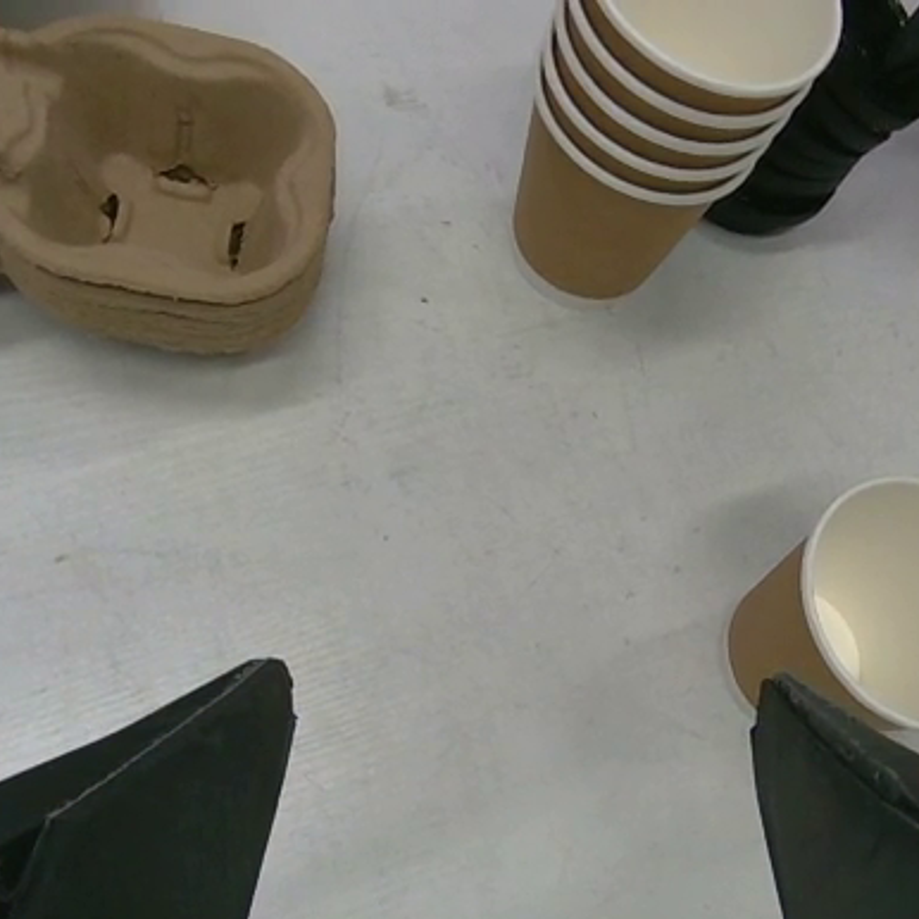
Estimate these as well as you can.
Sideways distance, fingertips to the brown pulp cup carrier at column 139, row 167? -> 14.9 centimetres to the left.
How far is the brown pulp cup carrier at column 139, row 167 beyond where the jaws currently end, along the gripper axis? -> 24.8 centimetres.
